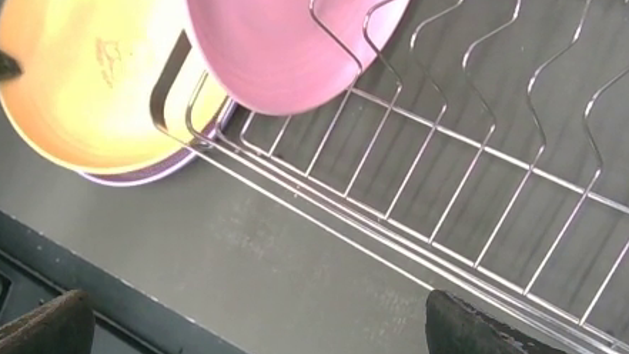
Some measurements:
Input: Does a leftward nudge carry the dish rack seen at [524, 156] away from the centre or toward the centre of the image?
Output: toward the centre
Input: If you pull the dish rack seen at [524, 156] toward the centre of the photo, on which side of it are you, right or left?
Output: left
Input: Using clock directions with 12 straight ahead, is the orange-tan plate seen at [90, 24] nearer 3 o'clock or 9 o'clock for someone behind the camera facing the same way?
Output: 9 o'clock
